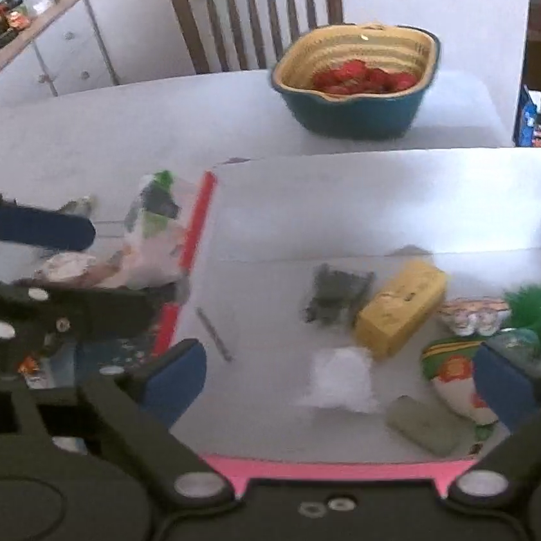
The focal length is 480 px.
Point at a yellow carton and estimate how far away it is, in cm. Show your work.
Location: (402, 308)
Endpoints: (364, 347), (437, 267)
Span in pixels = √((437 − 364)² + (347 − 267)²) = 108 px
Actual span ≈ 8.3 cm
Distance from the camera = focal length × actual span / span in pixels = 480 × 8.3 / 108 = 36.9 cm
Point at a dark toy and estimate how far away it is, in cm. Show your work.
Location: (338, 295)
Endpoints: (331, 326), (346, 270)
Span in pixels = √((346 − 331)² + (326 − 270)²) = 58 px
Actual span ≈ 4.6 cm
Distance from the camera = focal length × actual span / span in pixels = 480 × 4.6 / 58 = 38.1 cm
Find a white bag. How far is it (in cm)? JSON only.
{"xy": [344, 379], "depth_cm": 32.6}
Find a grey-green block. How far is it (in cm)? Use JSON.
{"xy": [428, 424], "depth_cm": 30.0}
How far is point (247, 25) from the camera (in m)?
1.252
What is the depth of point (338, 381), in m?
0.328
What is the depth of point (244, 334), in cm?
37.4
